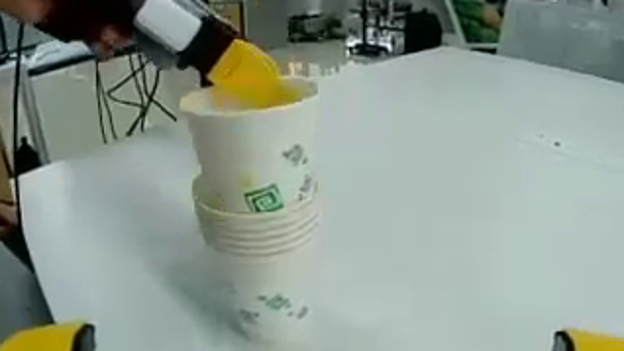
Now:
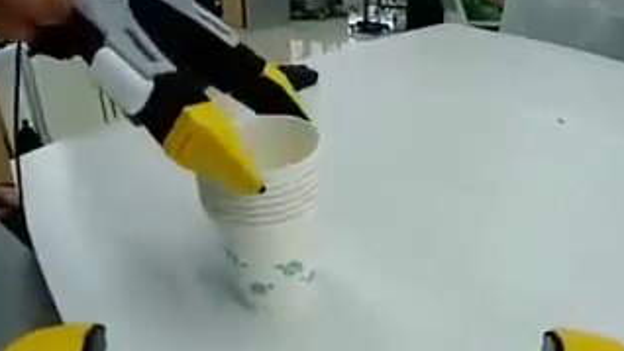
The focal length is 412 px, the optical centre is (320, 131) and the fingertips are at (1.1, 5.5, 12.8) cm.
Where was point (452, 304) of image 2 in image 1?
[449, 324]
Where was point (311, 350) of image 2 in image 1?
out of view
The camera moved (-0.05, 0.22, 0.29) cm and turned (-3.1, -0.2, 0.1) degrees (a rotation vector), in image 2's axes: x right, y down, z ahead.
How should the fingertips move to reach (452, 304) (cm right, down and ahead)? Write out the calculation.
Same point in image 1: (449, 324)
Lens distortion: too large to triangulate
Depth ≈ 25.2 cm
Right of the camera ≈ 8.9 cm
Down from the camera ≈ 11.7 cm
Offset = (right, down, depth) − fingertips = (8.9, 11.7, 25.2) − (1.1, 5.5, 12.8) = (7.8, 6.2, 12.4) cm
Between the fingers? no
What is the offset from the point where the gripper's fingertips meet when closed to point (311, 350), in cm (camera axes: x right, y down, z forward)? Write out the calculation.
Same point in image 1: out of view, so can't triangulate
Depth ≈ 22.5 cm
Right of the camera ≈ -0.6 cm
Down from the camera ≈ 13.2 cm
Offset = (right, down, depth) − fingertips = (-0.6, 13.2, 22.5) − (1.1, 5.5, 12.8) = (-1.7, 7.7, 9.7) cm
Between the fingers? no
